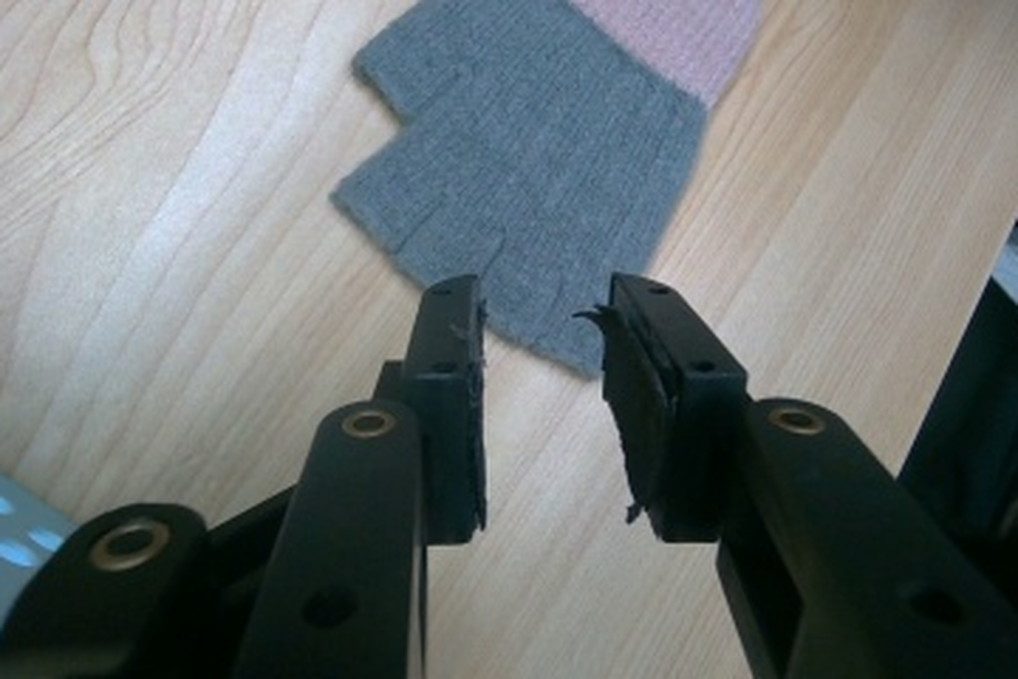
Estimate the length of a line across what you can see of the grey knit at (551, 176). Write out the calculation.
Actual span ~ 9.3 cm
Edge pixels: (391, 101), (659, 228)
Span in pixels = sqrt((659 - 391)**2 + (228 - 101)**2) = 297 px
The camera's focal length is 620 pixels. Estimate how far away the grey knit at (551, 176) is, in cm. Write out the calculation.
Depth = focal length * actual span / span in pixels = 620 * 9.3 / 297 = 19.4 cm
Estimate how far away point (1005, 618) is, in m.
0.049
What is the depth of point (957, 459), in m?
0.228
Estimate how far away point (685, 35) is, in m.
0.214
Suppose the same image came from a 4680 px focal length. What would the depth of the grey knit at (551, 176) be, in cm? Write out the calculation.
Depth = focal length * actual span / span in pixels = 4680 * 9.3 / 297 = 146.5 cm
